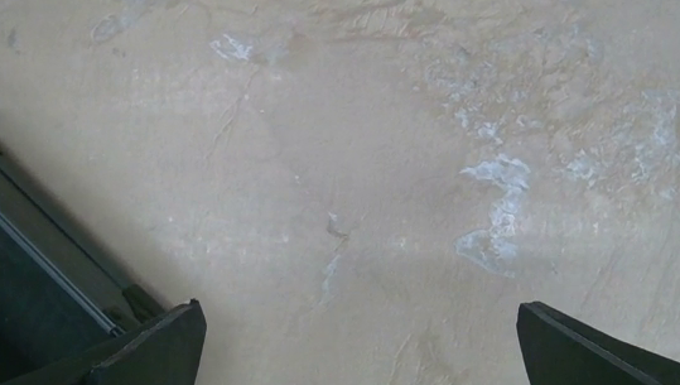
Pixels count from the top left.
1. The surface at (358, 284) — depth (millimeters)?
About 282 millimeters from the camera.
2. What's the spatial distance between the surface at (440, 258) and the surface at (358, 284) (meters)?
Somewhere around 0.044 meters.
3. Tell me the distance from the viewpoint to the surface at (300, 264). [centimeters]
Depth: 28.8 centimeters.
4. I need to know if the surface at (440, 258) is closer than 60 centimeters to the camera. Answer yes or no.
yes
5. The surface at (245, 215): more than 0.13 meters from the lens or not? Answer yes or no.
yes
